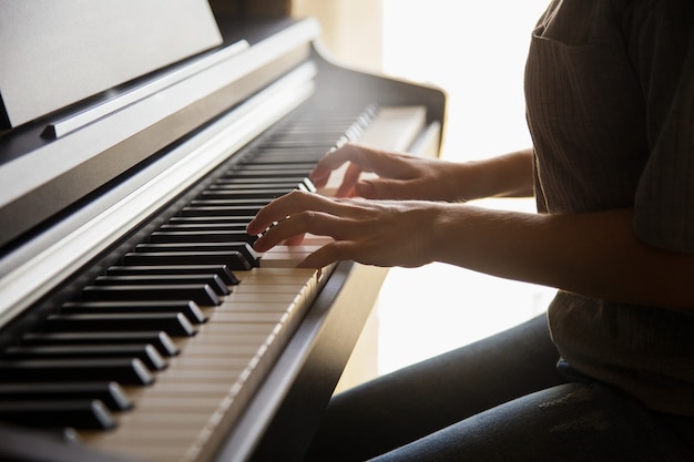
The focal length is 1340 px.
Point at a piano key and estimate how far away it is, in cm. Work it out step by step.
Location: (105, 339)
Edge pixels: (22, 336), (175, 344)
Apparent span = √((175 - 22)² + (344 - 336)²) = 153 px
Real span ≈ 9.0 cm
Distance = focal length · real span / apparent span = 1340 · 9.0 / 153 = 78.8 cm
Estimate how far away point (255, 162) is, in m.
1.15
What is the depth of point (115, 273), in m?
0.89
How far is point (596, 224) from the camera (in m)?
0.85
